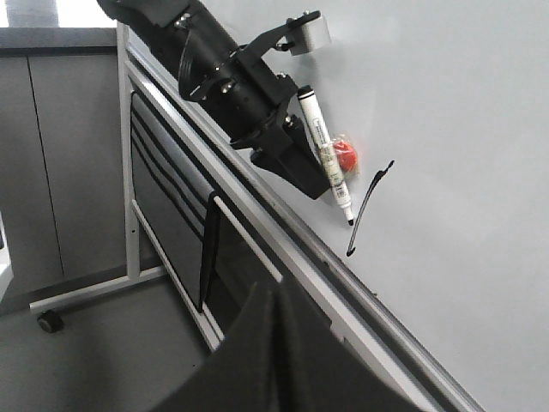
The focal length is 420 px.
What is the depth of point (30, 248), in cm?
107.0
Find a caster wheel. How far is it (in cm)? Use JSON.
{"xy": [48, 321], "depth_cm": 117.1}
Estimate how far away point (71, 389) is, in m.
1.054
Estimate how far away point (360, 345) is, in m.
0.414
